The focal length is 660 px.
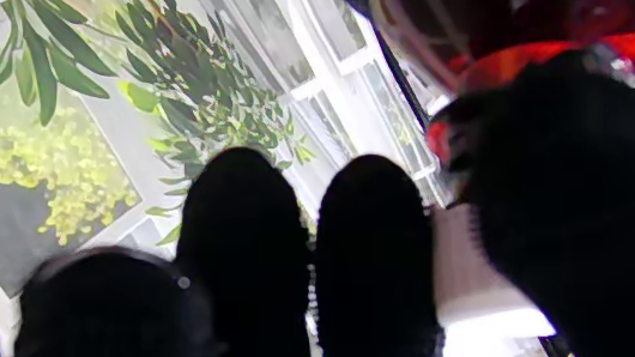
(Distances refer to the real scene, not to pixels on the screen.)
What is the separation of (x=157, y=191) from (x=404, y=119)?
748 mm

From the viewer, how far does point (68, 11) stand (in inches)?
25.37

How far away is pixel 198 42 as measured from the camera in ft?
2.79

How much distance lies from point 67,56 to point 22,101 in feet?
0.28

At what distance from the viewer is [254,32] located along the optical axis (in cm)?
101.3

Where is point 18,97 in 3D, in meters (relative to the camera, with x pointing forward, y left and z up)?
(0.550, 0.260, 0.072)

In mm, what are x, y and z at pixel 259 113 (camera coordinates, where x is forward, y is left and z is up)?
(918, 83, 87)

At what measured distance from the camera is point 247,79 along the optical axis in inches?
36.41

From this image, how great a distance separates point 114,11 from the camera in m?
0.71

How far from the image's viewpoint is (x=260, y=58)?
99.5 centimetres

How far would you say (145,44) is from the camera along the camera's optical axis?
2.440 ft

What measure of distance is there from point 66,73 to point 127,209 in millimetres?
141

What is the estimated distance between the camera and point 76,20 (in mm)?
651

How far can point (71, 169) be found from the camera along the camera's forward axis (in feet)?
1.90

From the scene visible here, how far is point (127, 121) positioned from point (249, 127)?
0.758 ft

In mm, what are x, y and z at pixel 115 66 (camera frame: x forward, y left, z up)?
(680, 211, 117)

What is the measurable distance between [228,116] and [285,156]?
121 millimetres

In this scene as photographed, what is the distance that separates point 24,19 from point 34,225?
197mm
